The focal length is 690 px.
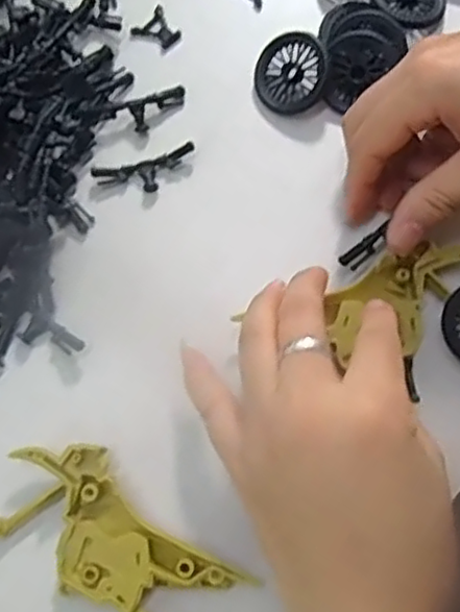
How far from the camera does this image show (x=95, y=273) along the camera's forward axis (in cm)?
31.2

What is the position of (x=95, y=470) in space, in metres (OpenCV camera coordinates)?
(-0.054, 0.066, 0.282)

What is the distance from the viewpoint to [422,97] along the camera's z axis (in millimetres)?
248

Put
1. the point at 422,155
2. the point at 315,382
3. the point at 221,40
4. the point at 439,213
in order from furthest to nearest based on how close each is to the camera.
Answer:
the point at 221,40 > the point at 422,155 > the point at 439,213 > the point at 315,382

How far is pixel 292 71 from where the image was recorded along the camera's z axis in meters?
0.32

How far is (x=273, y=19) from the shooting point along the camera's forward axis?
0.34 metres

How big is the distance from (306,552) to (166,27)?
0.26m

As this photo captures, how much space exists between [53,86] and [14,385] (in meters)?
0.14

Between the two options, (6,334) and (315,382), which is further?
(6,334)

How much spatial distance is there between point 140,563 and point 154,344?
89 millimetres

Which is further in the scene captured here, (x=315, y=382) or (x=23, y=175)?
(x=23, y=175)

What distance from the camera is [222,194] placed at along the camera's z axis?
1.061ft

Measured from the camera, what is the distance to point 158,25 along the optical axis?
0.34m

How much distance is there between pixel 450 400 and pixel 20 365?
0.599ft

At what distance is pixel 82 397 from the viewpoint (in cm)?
29.9

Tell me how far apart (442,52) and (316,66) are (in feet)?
0.26

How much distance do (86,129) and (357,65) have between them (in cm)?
13.1

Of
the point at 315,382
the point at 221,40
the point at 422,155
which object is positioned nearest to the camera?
the point at 315,382

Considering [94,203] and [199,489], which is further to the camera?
[94,203]

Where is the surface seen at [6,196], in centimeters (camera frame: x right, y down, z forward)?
(-9.8, -4.8, 30.3)

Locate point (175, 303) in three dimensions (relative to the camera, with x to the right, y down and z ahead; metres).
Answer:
(-0.024, -0.001, 0.310)

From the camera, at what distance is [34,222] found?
0.31 meters

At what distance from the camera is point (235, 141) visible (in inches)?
12.85
